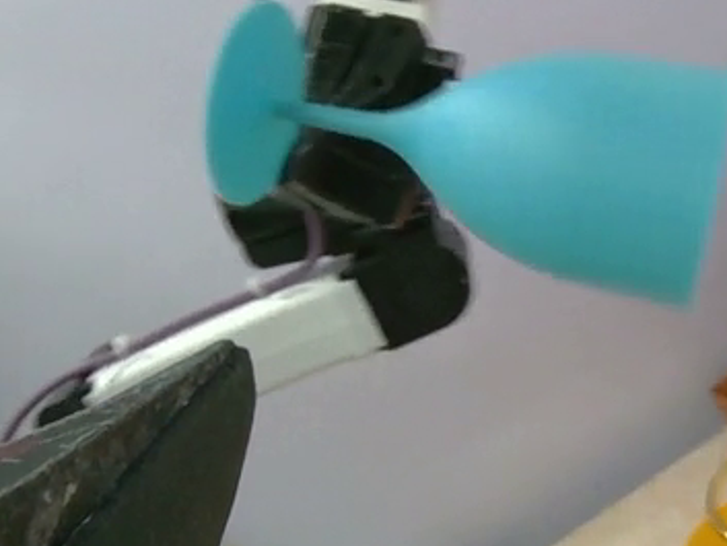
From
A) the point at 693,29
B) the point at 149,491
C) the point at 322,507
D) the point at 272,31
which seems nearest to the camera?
the point at 149,491

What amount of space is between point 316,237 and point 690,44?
50.7cm

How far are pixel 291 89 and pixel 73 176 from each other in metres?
0.578

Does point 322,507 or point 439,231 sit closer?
point 439,231

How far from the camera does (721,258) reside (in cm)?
88.7

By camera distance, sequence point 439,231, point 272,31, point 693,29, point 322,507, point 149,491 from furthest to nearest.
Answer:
point 322,507, point 693,29, point 439,231, point 272,31, point 149,491

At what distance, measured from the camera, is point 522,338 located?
3.007 ft

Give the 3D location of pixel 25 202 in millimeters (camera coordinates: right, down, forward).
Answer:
(-305, -67, 892)

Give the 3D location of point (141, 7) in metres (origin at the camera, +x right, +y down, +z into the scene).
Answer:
(-0.195, -0.240, 0.840)

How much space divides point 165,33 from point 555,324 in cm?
46.7

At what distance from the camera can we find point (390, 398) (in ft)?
3.076

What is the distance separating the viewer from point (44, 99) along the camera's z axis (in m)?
0.865

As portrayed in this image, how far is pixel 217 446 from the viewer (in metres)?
0.137

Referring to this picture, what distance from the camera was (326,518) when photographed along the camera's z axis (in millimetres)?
978

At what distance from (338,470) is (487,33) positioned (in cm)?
47.3

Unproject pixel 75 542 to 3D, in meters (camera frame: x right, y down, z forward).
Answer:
(-0.028, 0.027, 0.097)

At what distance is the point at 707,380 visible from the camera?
0.924 metres

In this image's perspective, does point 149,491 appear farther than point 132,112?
No

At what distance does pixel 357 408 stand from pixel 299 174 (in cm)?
58.2

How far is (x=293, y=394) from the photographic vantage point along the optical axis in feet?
3.081

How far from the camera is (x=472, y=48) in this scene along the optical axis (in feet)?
2.750

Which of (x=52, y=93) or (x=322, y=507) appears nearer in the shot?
(x=52, y=93)

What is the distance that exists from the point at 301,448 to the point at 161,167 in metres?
0.315
